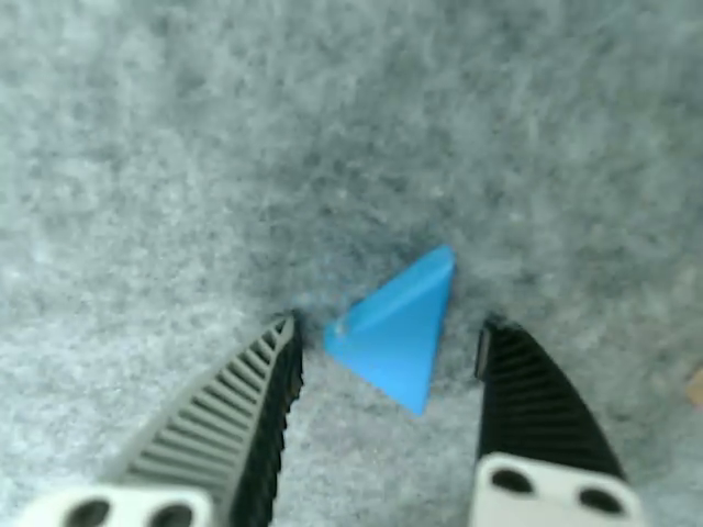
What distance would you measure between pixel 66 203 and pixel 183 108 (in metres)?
0.031

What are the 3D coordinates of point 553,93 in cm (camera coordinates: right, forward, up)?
(3.6, 8.8, 3.0)

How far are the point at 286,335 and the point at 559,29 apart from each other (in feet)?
0.256

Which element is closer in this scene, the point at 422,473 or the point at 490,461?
the point at 490,461

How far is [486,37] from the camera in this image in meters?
0.083

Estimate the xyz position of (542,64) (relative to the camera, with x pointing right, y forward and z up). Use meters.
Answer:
(0.033, 0.086, 0.035)

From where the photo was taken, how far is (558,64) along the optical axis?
86 mm

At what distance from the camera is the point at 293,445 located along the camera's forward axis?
5.47 inches

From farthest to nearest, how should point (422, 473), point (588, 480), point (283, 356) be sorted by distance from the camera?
point (422, 473) > point (283, 356) > point (588, 480)

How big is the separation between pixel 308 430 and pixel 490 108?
9.5 centimetres

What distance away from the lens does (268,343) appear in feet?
0.368

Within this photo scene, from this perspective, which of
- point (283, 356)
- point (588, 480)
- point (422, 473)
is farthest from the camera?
point (422, 473)

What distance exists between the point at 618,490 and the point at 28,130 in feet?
0.370

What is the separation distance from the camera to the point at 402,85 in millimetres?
86

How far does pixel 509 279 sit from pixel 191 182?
0.070m

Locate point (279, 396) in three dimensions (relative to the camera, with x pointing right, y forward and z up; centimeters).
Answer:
(-1.4, 10.2, -2.7)

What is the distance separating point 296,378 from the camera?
0.115 meters

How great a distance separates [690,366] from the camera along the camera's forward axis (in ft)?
0.424

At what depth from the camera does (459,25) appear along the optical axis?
0.268 ft

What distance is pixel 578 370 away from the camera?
128 millimetres

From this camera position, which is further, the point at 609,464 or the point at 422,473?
the point at 422,473
